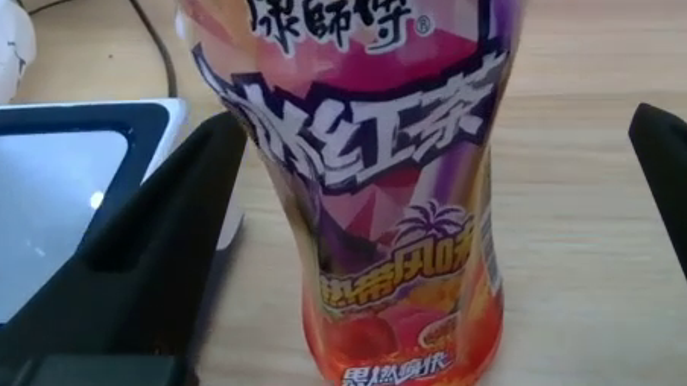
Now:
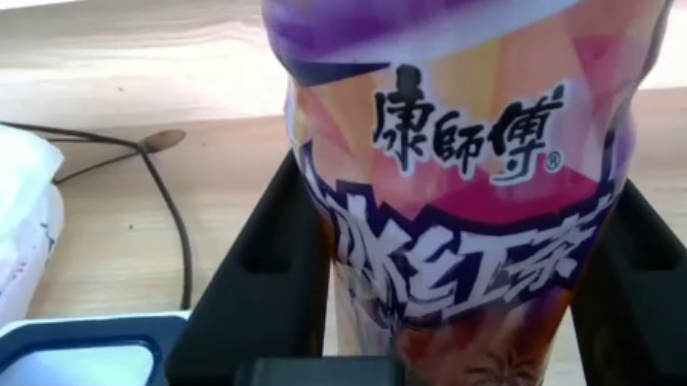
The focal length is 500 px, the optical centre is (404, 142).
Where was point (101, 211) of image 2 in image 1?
[78, 42]
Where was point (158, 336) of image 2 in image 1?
[136, 125]
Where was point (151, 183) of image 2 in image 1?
[133, 16]
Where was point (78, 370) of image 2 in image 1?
[45, 152]
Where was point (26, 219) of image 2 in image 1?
out of view
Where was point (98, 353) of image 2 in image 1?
[66, 136]
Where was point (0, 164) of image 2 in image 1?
out of view
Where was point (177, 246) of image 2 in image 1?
[162, 75]
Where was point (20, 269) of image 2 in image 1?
out of view
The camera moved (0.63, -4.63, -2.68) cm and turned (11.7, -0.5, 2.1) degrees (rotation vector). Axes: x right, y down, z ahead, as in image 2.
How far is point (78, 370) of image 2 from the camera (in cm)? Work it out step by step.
Same point in image 1: (45, 152)
Lens distortion: small
With the camera's turn undone = (45, 152) rotated by (-11.7, 0.5, -2.1) degrees = (44, 269)
Parallax in y = 269 - 370 = -101 px
Pixels from centre = 269 - 142 = 127 px
Depth = (focal length × move down - pixels from centre × move ahead) / parallax = (500 × (-4.63) - 127 × (-2.68)) / (-101) = (-2315 - (-340.36)) / (-101) = -1974.64 / (-101) = 19.6 cm
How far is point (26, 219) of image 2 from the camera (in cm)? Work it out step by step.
Same point in image 1: out of view, so can't triangulate
Depth by eye ≈ 33.2 cm
